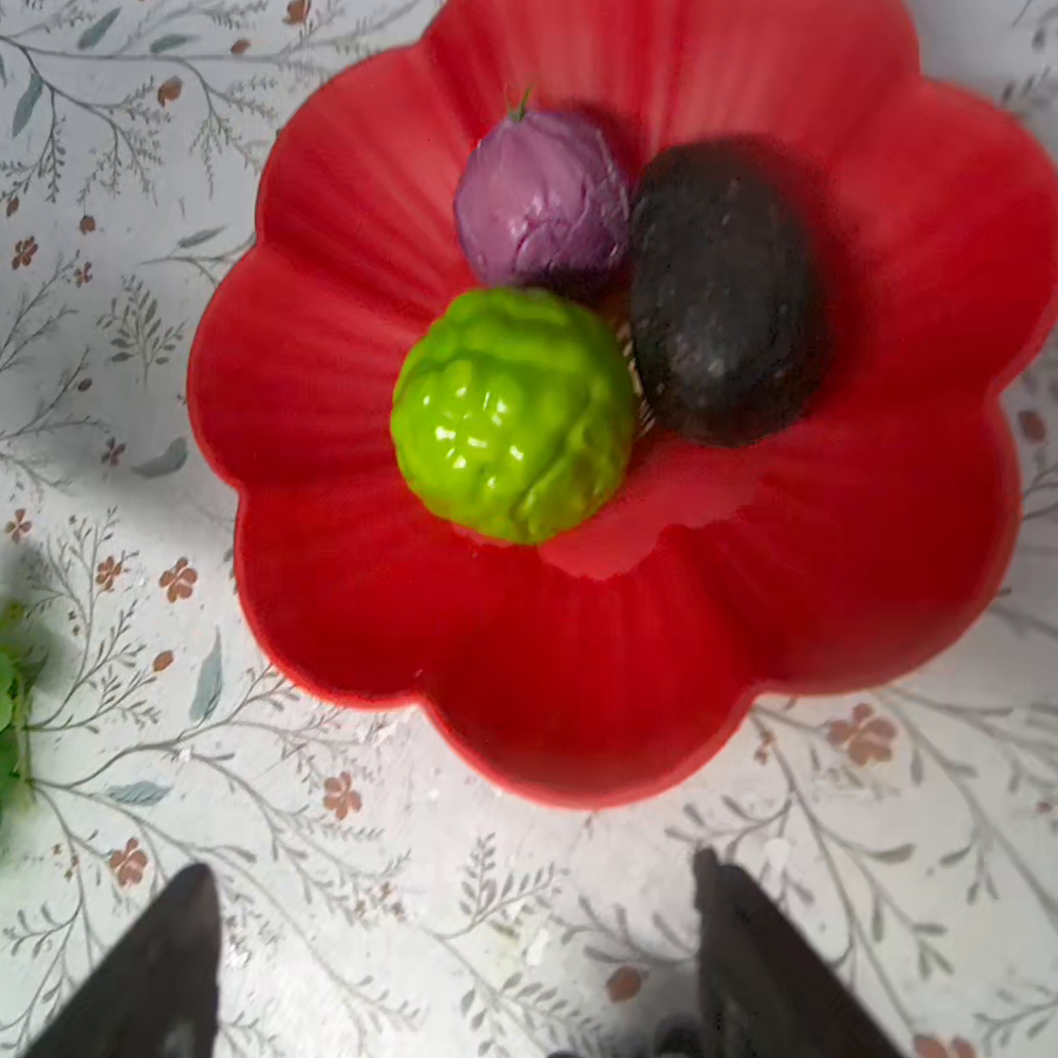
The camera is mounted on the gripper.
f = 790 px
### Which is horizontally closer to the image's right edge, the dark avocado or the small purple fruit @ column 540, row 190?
The dark avocado

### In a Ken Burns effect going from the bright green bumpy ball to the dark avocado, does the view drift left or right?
Right

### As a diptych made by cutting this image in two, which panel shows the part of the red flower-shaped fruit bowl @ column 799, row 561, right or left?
Right

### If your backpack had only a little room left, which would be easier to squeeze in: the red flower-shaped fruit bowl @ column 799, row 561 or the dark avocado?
The dark avocado

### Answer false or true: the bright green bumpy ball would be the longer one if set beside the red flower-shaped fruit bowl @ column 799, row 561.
False

